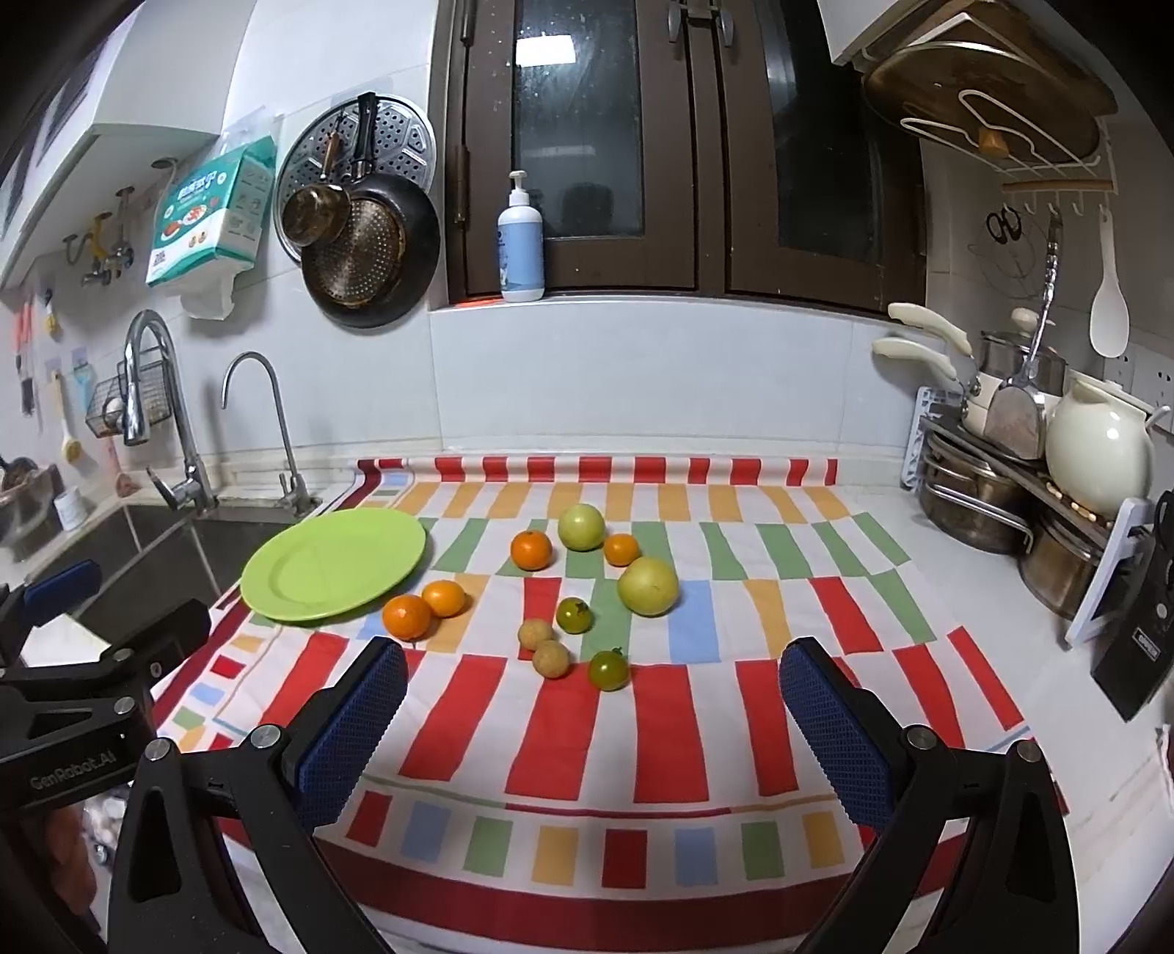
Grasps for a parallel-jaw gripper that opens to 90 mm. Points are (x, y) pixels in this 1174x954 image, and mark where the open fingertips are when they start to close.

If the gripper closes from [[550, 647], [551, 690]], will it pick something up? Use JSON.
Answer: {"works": false, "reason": "blocked"}

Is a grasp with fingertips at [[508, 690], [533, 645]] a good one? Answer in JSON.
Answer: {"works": false, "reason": "slips"}

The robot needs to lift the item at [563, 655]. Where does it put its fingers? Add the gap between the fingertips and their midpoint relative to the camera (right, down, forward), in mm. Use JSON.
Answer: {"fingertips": [[530, 657], [576, 678]], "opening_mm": 41, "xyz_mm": [-30, 119, 315]}

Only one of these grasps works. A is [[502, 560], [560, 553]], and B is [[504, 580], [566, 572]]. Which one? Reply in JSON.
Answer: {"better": "A", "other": "misses"}

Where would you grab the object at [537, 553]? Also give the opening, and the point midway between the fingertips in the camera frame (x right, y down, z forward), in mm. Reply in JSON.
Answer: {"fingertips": [[489, 566], [575, 556]], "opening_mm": 85, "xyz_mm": [-60, 55, 439]}

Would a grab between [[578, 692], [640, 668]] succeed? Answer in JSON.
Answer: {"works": true}

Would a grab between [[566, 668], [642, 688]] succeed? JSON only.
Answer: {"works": false, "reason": "blocked"}

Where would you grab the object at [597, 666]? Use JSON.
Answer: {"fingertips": [[598, 647], [627, 708]]}

